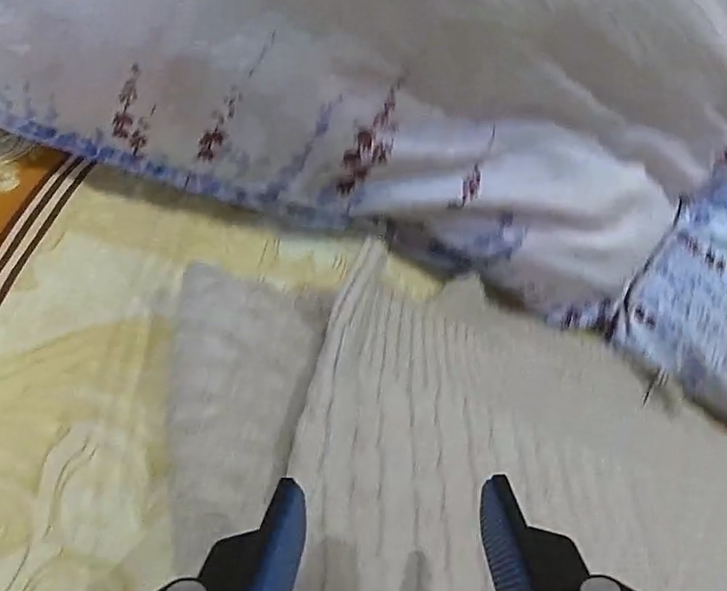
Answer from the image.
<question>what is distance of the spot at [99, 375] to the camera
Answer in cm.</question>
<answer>16.2 cm.</answer>
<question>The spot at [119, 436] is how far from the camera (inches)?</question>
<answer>6.0 in.</answer>
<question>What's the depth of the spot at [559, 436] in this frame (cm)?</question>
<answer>25.6 cm.</answer>
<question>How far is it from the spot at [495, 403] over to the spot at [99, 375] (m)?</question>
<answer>0.175 m.</answer>
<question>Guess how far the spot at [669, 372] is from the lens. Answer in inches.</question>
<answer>13.5 in.</answer>
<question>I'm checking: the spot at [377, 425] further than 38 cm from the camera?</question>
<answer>No.</answer>
